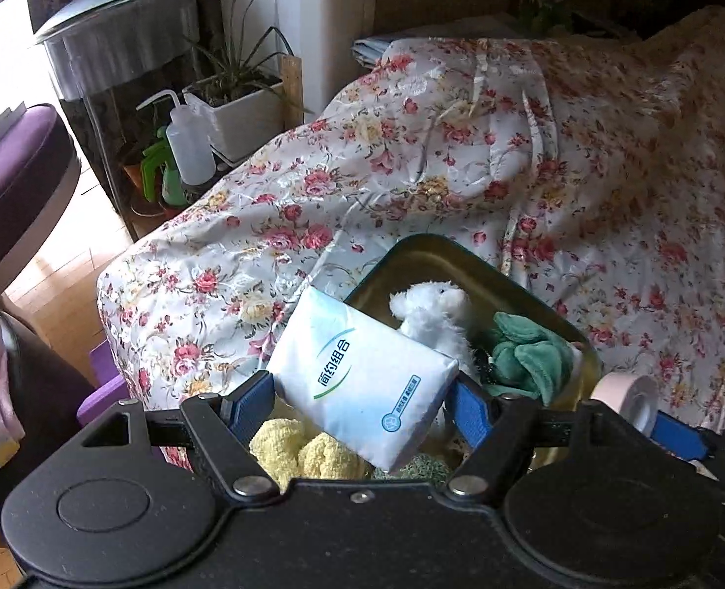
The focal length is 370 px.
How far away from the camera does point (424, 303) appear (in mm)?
235

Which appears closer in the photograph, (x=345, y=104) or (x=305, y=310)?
(x=305, y=310)

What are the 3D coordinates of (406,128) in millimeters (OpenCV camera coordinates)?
(39, -149, 306)

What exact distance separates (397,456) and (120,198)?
0.731 meters

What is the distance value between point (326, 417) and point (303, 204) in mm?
221

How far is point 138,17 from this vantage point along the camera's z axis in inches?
14.65

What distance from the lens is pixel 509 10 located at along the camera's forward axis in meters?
0.459

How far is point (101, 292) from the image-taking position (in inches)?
12.55

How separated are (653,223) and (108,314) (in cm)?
62.2

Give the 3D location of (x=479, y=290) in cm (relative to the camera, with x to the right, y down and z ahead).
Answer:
(9.6, -0.3, 29.0)

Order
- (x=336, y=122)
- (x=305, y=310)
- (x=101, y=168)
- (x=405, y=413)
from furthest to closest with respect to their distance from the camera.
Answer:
(x=101, y=168) > (x=336, y=122) > (x=305, y=310) > (x=405, y=413)

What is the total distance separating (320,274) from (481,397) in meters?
0.206

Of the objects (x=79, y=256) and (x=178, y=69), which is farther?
(x=79, y=256)

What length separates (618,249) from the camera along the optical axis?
31.5 cm

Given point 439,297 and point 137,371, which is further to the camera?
point 137,371

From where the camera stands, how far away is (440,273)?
0.297m

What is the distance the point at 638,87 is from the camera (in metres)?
0.402

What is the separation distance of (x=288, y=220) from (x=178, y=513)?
0.283 metres

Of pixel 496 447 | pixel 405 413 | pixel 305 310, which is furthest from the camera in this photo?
pixel 305 310

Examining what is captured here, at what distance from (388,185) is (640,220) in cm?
30.6

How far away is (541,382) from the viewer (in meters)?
0.203

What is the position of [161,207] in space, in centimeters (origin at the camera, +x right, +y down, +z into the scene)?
(-42.6, -18.4, 67.8)

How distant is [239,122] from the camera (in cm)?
45.7
